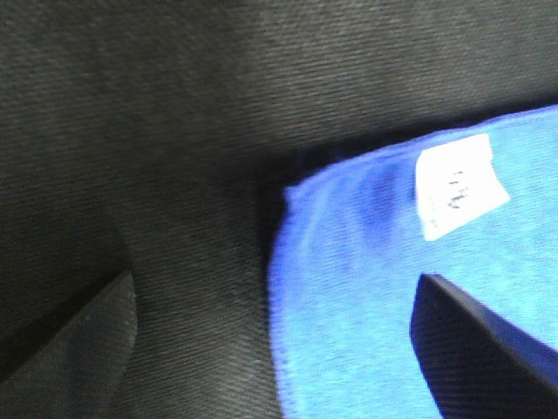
**Question:** i need the depth for the spot at (355, 32)
In mm, please. Just the number.
**Answer:** 126

**Question:** i need the depth for the spot at (247, 149)
In mm, please. Just the number.
**Answer:** 124

**Question:** i need the depth for the spot at (376, 310)
In mm, please. Just the number.
**Answer:** 151

**Question:** i need the depth for the spot at (110, 42)
In mm, please. Just the number.
**Answer:** 107

**Question:** i need the depth for the spot at (63, 109)
In mm, please. Just the number.
**Answer:** 108

**Question:** i need the depth for the spot at (163, 149)
In mm, please. Just the number.
**Answer:** 117

**Question:** Need depth of the spot at (166, 94) from the camera. In mm, please. Just the number.
**Answer:** 114

